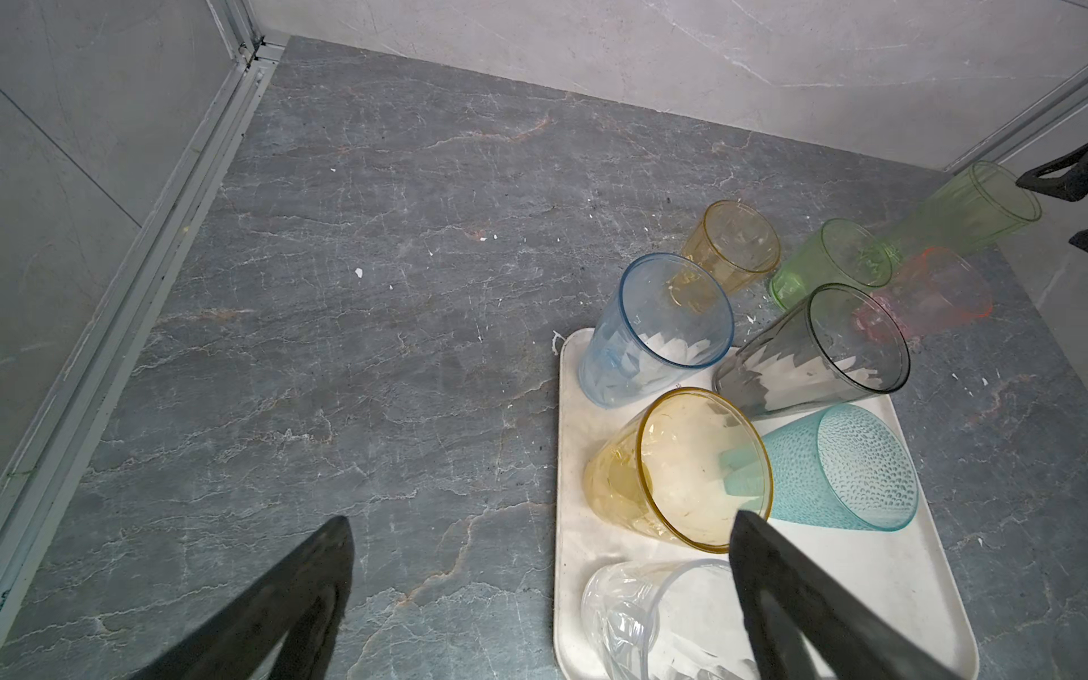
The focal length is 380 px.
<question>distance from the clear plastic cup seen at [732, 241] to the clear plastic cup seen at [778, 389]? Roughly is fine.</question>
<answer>roughly 0.15 meters</answer>
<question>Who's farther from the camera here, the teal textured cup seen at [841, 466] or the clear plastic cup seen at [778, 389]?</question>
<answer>the clear plastic cup</answer>
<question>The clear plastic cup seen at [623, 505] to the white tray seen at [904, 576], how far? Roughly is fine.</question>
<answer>roughly 0.33 meters</answer>
